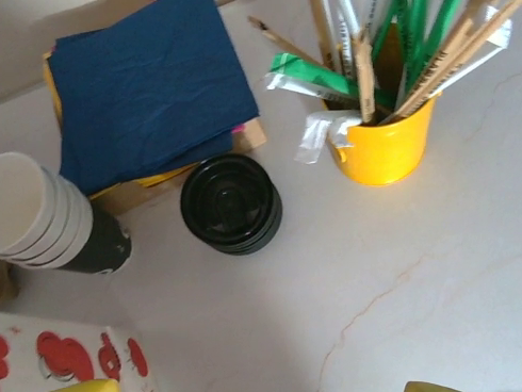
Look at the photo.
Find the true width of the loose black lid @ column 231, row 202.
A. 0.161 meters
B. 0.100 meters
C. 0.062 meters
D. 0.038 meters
B
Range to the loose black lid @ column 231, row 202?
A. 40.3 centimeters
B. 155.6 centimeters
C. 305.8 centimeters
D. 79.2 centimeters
A
